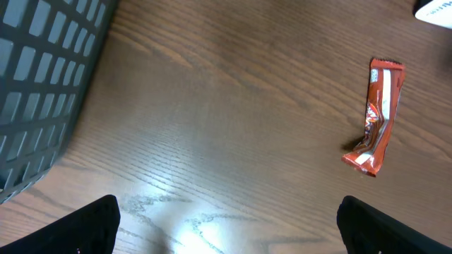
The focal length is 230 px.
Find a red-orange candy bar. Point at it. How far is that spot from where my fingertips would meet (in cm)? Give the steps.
Where the fingertips would meet: pixel (225, 208), depth ≈ 9.5 cm
Red-orange candy bar: pixel (364, 159), depth ≈ 31.9 cm
Forward = object depth - fingertip depth = 31.9 - 9.5 = 22.4 cm
Right of the fingertips ≈ 19.3 cm
Down from the fingertips ≈ 1.0 cm
Distance = sqrt(forward^2 + right^2 + down^2) = sqrt(22.4^2 + 19.3^2 + 1.0^2) = 29.6 cm
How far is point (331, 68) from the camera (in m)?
0.339
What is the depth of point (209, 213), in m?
0.343
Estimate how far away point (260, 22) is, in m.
0.326
